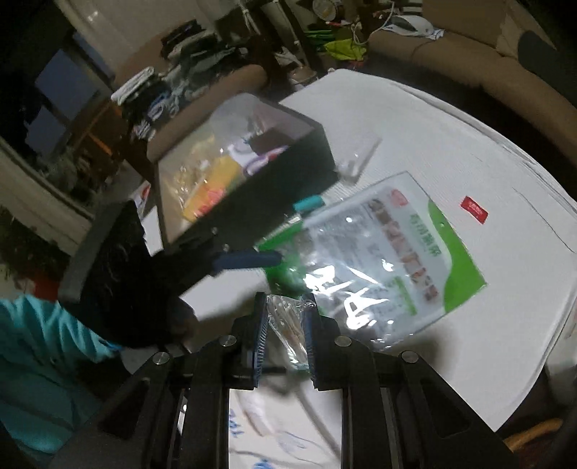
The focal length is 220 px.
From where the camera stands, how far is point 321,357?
7.2 cm

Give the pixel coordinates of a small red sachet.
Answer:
(474, 209)

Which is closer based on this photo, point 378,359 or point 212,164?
point 378,359

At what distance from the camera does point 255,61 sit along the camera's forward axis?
80.4cm

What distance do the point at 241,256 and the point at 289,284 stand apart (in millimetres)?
130

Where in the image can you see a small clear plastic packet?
[288, 331]

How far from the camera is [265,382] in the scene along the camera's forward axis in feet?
0.796

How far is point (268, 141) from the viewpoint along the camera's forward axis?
0.425 meters

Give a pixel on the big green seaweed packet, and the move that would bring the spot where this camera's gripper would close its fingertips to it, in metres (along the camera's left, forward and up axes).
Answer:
(390, 260), offset (-0.128, 0.118, 0.012)

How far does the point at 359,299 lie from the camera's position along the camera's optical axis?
0.803 feet

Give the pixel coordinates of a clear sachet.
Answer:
[355,158]

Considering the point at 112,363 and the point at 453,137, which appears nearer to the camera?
the point at 112,363

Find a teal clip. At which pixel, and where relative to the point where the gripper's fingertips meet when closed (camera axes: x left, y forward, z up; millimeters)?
(308,203), offset (-35, 178, 87)

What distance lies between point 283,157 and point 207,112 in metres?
0.797

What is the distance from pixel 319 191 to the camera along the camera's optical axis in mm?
342

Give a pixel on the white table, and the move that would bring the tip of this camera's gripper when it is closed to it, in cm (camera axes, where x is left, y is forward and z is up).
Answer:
(450, 144), offset (-29.1, 15.0, 20.3)

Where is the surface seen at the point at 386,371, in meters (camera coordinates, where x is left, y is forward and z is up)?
(-0.038, 0.065, -0.048)

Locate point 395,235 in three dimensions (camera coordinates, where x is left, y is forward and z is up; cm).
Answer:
(-14.1, 25.6, 0.6)

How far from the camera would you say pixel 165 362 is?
64 millimetres

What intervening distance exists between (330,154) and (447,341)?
29.2 centimetres

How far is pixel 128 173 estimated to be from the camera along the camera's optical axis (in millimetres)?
2225

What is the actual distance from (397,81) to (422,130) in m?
0.754

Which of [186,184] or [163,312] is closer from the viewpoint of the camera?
[163,312]
